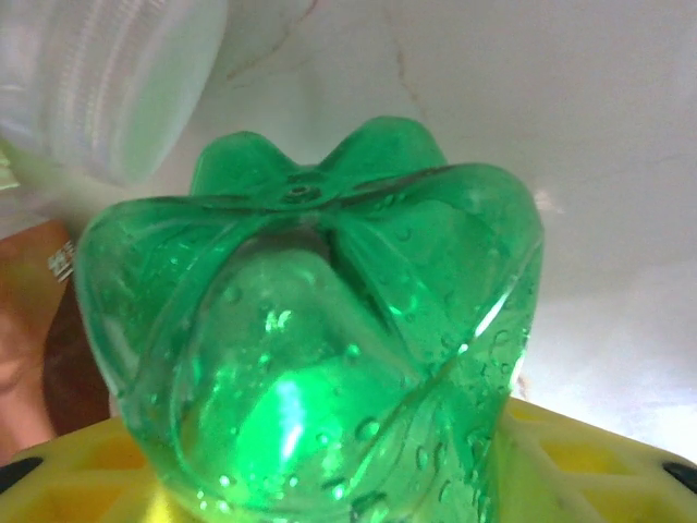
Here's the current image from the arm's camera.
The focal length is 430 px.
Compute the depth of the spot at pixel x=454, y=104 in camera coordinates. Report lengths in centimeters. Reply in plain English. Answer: Seen from the camera, the spot at pixel x=454, y=104 lies at a depth of 8.7 cm.
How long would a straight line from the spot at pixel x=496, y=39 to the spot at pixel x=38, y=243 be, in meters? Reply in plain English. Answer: The vector from the spot at pixel x=496, y=39 to the spot at pixel x=38, y=243 has a length of 0.108 m.
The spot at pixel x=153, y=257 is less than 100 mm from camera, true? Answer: yes
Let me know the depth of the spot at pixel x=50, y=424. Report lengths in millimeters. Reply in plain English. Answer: The camera is separated from the spot at pixel x=50, y=424 by 93 mm.
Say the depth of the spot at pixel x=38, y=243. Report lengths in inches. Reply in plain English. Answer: Relative to the camera, the spot at pixel x=38, y=243 sits at a depth of 3.9 in.
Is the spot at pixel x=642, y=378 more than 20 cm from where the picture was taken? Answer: no
